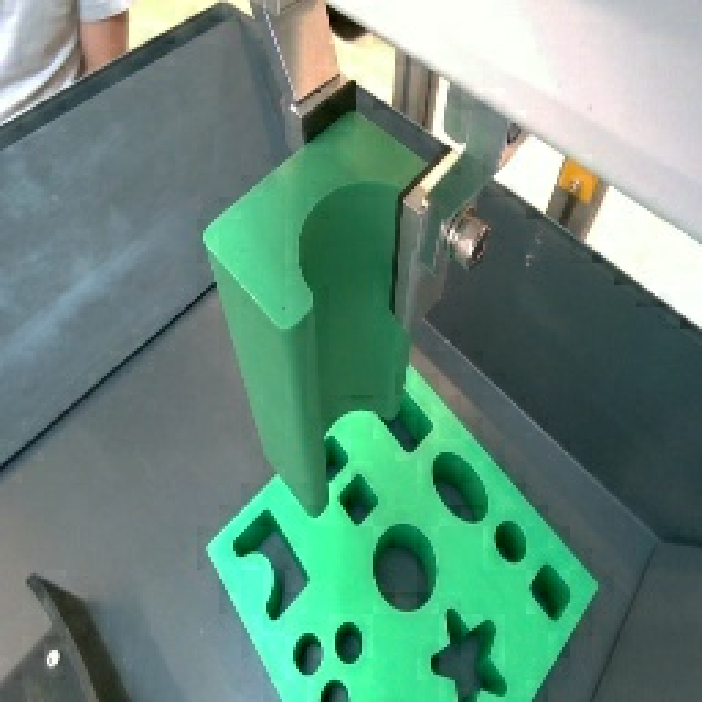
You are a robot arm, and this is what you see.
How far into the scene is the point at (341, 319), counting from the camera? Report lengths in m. The point at (341, 319) lies at roughly 0.147 metres from the camera.
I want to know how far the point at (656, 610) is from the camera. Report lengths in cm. From the viewpoint of this photo, the point at (656, 610) is 35.0 centimetres away.
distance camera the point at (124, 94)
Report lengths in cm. The distance from the camera to the point at (124, 94) is 46.7 centimetres.
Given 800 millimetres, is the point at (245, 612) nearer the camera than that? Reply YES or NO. YES.
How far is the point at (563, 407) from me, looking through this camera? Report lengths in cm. The estimated depth of the point at (563, 407) from the camera is 42.8 centimetres.
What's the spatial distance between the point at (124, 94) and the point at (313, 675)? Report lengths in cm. Between the point at (124, 94) and the point at (313, 675), the distance is 47.5 centimetres.
